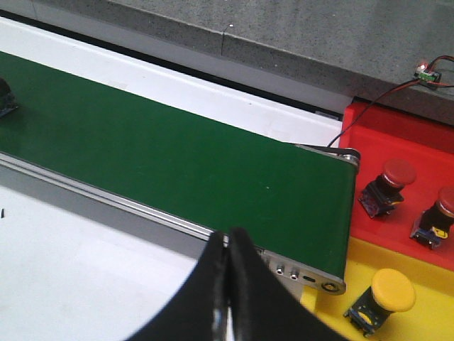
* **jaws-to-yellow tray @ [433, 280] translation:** 9 inches to the right; 7 inches down; 9 inches forward.
